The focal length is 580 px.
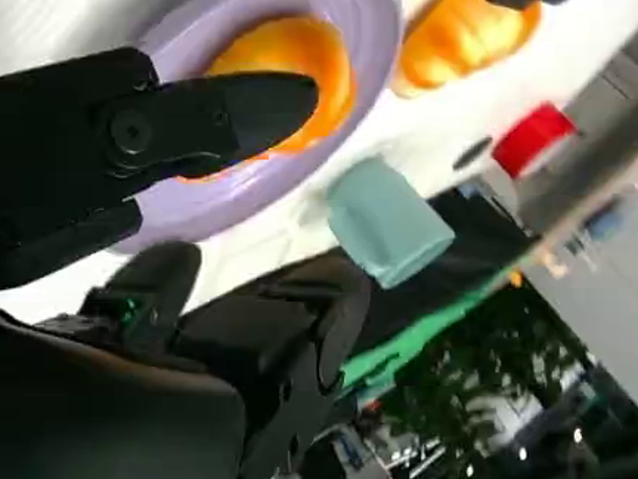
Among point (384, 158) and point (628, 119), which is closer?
point (384, 158)

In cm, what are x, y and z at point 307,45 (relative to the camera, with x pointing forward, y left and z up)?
(26.7, 0.6, 8.8)

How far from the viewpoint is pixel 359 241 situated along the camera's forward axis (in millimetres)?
497

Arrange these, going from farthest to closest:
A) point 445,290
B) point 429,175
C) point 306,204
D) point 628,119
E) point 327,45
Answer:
point 628,119 > point 445,290 > point 429,175 > point 306,204 > point 327,45

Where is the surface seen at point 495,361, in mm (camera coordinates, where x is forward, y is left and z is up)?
(4160, -1222, -856)

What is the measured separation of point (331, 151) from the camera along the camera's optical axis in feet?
1.255

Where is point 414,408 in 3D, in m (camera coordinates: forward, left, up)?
(4.385, -0.705, -1.270)

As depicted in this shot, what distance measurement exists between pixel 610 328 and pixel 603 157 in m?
0.987

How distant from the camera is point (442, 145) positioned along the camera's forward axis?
622mm

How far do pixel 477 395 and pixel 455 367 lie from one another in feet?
0.810

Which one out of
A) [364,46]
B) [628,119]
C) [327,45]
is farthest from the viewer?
[628,119]

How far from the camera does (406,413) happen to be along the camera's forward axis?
4.401 m

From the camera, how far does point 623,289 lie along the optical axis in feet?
8.175

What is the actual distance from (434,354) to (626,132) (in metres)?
2.685

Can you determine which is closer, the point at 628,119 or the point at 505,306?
the point at 628,119

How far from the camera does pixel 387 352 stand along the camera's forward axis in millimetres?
1087

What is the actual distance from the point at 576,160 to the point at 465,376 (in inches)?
100.77

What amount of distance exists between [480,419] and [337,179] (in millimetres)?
4117

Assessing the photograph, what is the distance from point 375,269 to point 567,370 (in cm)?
392.6

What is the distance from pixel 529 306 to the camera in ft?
13.147

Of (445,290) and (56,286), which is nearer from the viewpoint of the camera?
(56,286)

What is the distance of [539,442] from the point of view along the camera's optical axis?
15.047 feet

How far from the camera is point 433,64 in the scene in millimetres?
374
